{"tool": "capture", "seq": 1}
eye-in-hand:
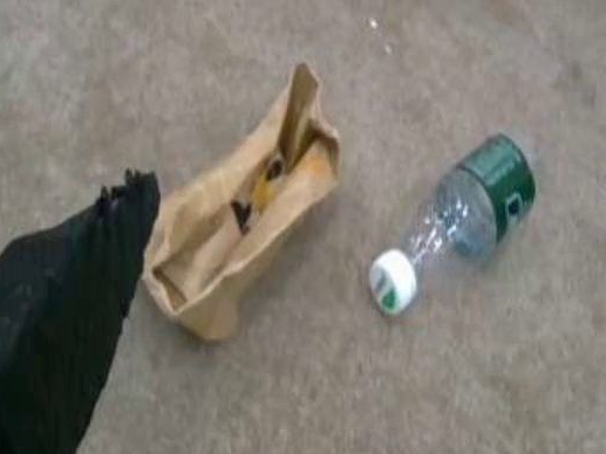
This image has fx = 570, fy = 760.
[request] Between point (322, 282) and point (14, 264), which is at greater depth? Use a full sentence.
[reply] Comparing point (14, 264) and point (322, 282), the more distant object is point (322, 282).
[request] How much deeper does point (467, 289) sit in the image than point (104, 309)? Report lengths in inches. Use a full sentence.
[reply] Seen from the camera, point (467, 289) lies further off than point (104, 309) by about 13 in.
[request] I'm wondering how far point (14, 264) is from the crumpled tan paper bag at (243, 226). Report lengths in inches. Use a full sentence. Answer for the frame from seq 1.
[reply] Point (14, 264) lies at a distance from the crumpled tan paper bag at (243, 226) of about 12 in.
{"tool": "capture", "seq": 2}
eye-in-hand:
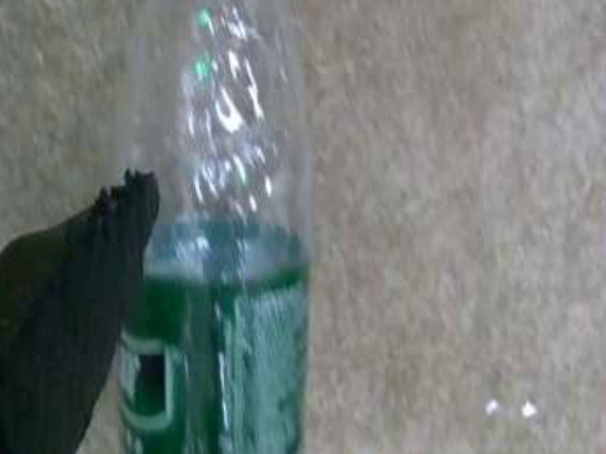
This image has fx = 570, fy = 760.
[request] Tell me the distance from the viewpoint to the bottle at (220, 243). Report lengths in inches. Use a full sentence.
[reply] The range from the camera to the bottle at (220, 243) is 6 in.
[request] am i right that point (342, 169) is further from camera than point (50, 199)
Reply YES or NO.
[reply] YES
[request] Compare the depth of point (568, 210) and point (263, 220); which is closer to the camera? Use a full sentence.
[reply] When point (568, 210) and point (263, 220) are compared by distance to the camera, the closer is point (263, 220).
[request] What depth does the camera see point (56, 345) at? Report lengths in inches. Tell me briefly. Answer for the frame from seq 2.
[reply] In camera coordinates, point (56, 345) has a depth of 3 in.
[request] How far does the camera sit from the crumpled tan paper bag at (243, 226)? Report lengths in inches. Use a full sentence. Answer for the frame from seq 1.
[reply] From the look of it, the crumpled tan paper bag at (243, 226) is 15 in from the camera.
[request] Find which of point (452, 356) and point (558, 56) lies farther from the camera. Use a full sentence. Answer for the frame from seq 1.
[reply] Of point (452, 356) and point (558, 56), the one with the larger depth is point (558, 56).
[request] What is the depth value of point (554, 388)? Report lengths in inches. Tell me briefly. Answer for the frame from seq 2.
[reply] The depth of point (554, 388) is 13 in.
